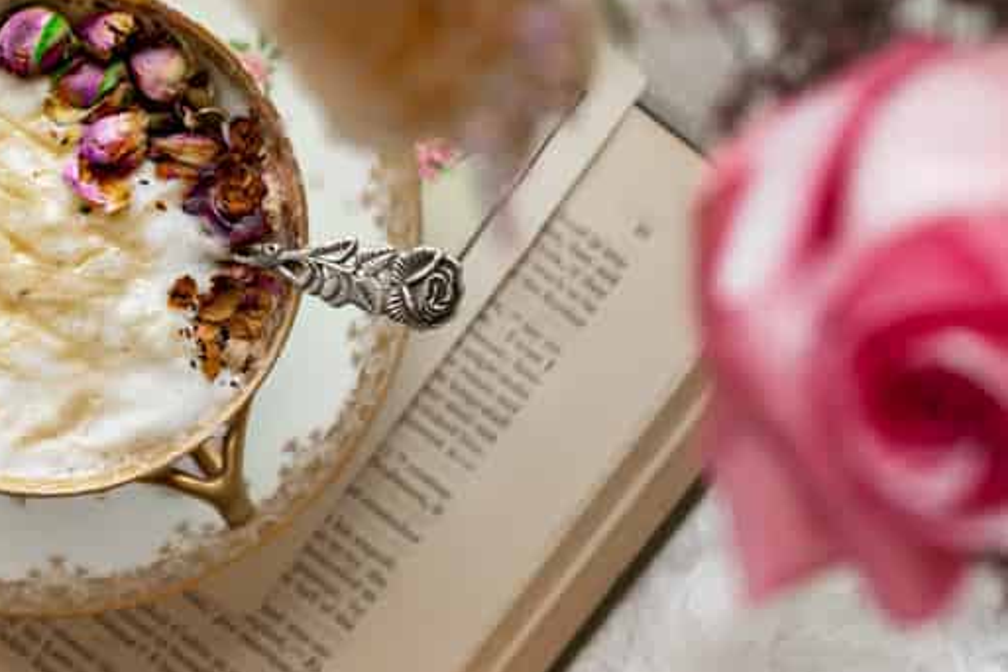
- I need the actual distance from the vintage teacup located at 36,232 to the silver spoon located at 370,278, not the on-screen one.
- Roughly 0.065 meters
